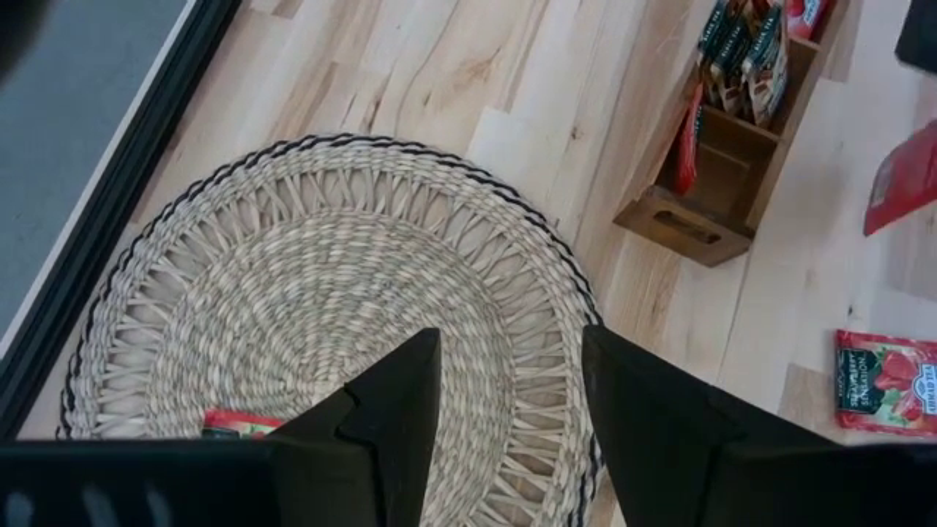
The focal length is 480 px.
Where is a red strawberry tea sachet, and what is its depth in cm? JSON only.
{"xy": [886, 365], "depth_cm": 31.0}
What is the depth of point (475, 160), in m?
0.35
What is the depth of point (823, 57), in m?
0.31
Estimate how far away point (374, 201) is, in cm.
34.3
